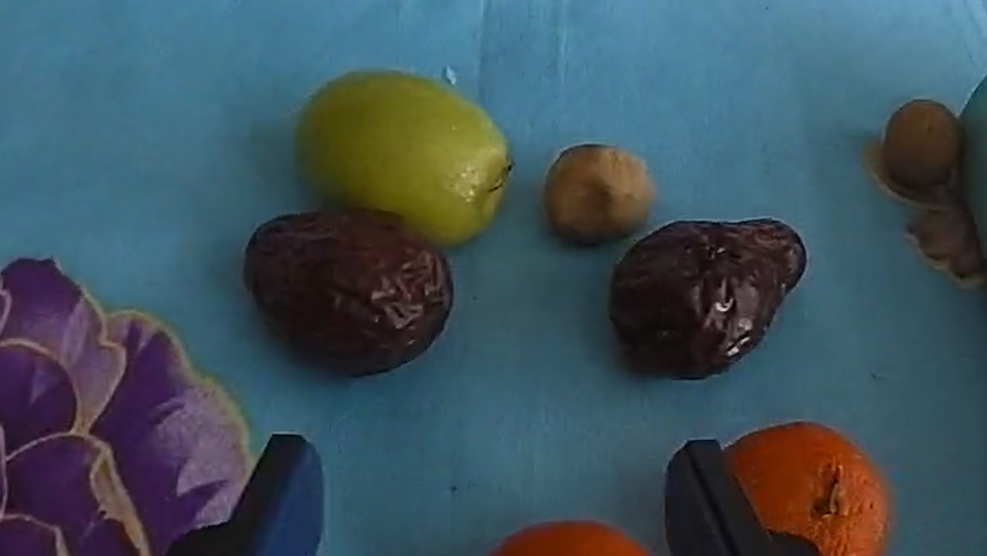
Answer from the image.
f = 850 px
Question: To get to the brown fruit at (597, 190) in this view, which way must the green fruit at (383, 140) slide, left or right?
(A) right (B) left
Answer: A

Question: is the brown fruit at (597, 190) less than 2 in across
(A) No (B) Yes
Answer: B

